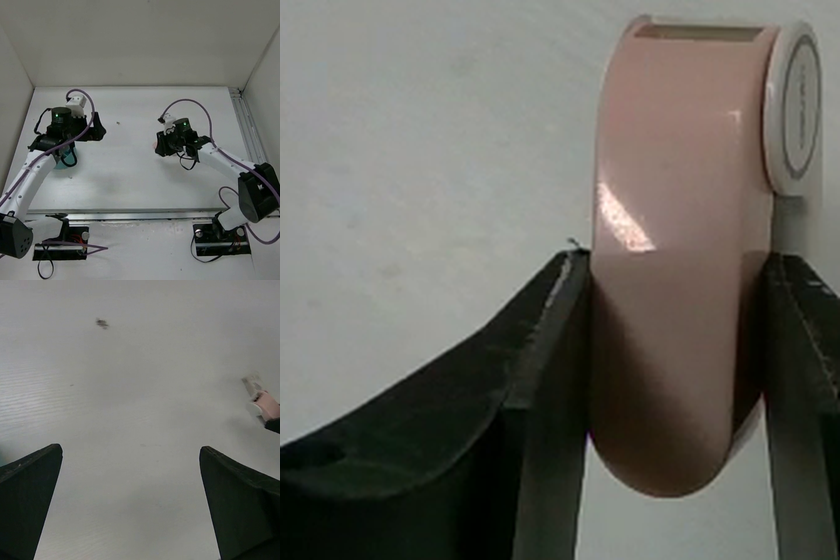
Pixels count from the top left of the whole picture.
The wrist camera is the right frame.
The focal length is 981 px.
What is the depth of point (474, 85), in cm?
25.3
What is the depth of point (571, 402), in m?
0.12
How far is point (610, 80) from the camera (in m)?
0.13
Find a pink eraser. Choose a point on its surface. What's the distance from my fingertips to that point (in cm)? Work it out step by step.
Where the fingertips would meet: pixel (675, 273), depth ≈ 14.9 cm
Pink eraser: pixel (682, 165), depth ≈ 12.8 cm
Forward = object depth − fingertip depth = 12.8 − 14.9 = -2.1 cm
Right of the fingertips ≈ 0.1 cm
Down from the fingertips ≈ -1.7 cm
Straight-line distance = √(forward² + right² + down²) = √((-2.1)² + 0.1² + (-1.7)²) = 2.7 cm
